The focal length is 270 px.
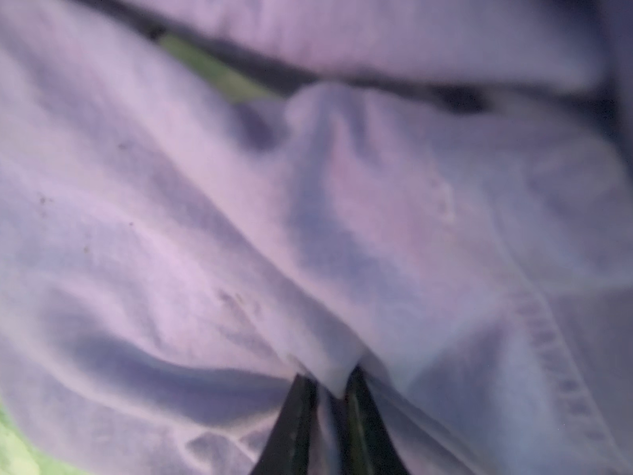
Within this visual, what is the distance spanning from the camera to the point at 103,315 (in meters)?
0.09

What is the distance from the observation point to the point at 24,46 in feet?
0.21

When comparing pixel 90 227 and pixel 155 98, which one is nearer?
pixel 155 98

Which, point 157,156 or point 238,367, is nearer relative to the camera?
point 157,156

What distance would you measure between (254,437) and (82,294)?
0.243 feet

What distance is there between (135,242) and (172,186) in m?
0.03

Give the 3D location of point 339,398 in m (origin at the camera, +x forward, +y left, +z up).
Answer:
(0.081, -0.007, -0.045)

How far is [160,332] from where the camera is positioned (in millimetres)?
93

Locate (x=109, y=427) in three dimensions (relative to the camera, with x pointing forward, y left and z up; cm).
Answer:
(10.3, 7.7, -6.6)

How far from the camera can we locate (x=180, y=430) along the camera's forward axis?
102 millimetres

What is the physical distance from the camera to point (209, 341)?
0.09 metres

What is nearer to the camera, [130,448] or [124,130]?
[124,130]

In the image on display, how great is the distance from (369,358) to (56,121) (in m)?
0.11

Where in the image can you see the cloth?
[172,246]

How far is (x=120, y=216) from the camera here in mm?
80

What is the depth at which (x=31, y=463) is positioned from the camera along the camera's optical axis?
119 millimetres

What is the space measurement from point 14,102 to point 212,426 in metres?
0.10

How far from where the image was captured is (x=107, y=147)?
0.227 ft
